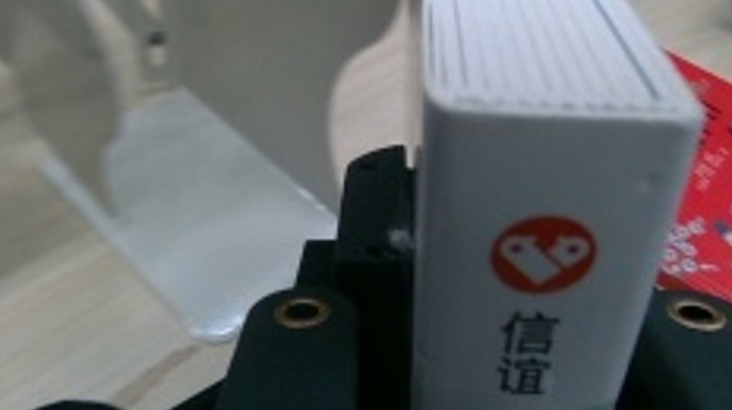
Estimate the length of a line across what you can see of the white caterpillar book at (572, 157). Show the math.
Real size ≈ 1.9 cm
Edges: (419, 157), (690, 158)
Size in the image = √((690 − 419)² + (158 − 157)²) = 271 px
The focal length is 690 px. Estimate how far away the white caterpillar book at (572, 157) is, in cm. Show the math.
Depth = focal length × real size / size in the image = 690 × 1.9 / 271 = 4.8 cm
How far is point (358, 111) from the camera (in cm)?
38.2
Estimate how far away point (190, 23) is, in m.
0.33
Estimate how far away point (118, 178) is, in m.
0.32
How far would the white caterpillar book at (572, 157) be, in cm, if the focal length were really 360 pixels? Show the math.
Depth = focal length × real size / size in the image = 360 × 1.9 / 271 = 2.5 cm
